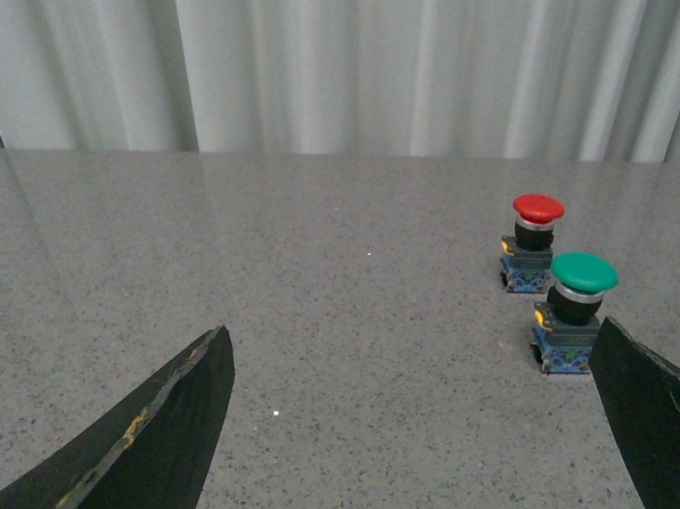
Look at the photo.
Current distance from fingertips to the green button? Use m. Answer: About 0.204m
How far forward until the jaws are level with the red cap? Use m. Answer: About 0.233m
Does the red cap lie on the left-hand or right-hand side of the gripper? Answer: Right
